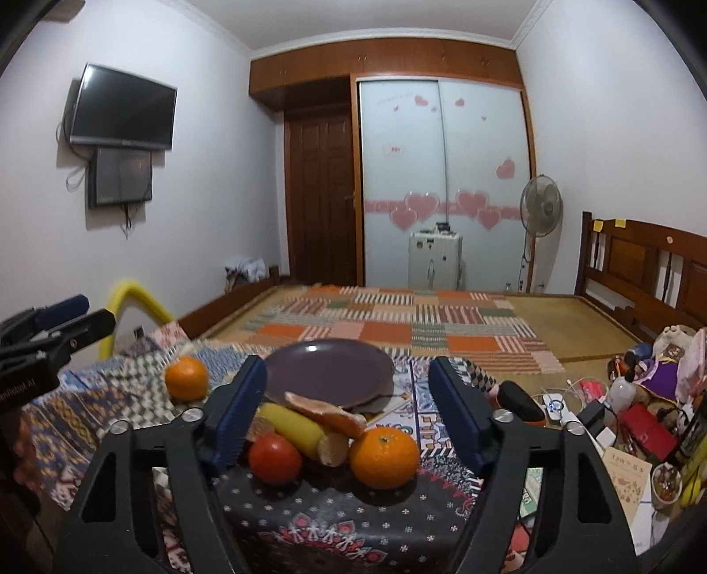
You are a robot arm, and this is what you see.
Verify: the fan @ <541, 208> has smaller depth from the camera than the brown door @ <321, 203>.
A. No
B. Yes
B. Yes
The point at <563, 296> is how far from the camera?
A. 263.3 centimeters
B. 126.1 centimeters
B. 126.1 centimeters
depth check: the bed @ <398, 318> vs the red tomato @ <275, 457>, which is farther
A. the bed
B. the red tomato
A. the bed
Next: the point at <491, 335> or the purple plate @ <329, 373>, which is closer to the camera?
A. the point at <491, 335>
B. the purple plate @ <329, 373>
B. the purple plate @ <329, 373>
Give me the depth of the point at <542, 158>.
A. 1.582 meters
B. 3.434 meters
A. 1.582 meters
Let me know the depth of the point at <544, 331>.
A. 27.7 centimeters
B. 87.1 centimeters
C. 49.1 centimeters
B. 87.1 centimeters
